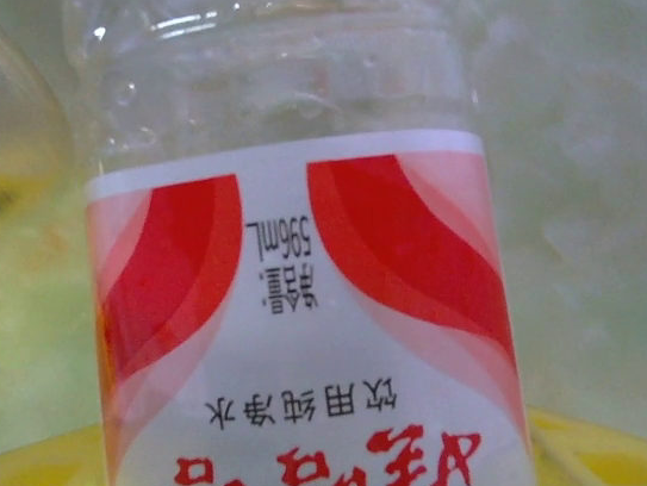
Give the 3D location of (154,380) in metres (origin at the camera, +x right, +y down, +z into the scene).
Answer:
(-0.021, 0.017, 0.058)

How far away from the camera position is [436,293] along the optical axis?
2.37 inches

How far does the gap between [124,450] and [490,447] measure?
0.048m

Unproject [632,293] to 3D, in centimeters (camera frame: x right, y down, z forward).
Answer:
(7.2, 1.2, 10.8)

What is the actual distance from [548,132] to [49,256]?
128 millimetres

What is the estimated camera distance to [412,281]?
0.196 ft

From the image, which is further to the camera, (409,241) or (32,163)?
(32,163)

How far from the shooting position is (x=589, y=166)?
11.1 cm

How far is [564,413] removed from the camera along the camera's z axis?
4.19 inches

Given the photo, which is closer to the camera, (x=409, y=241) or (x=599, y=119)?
(x=409, y=241)

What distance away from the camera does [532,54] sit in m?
0.114

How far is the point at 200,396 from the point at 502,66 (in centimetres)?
10.3

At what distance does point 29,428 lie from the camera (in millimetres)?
114

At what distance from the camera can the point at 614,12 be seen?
114 mm

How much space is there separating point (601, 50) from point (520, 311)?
6.7cm

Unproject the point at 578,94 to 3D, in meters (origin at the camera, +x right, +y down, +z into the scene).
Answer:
(0.062, -0.036, 0.113)

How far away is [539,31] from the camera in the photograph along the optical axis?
0.114 metres

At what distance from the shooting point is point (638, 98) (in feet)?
0.366

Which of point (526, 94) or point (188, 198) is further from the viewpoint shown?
point (526, 94)

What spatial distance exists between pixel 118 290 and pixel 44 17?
10.2 cm
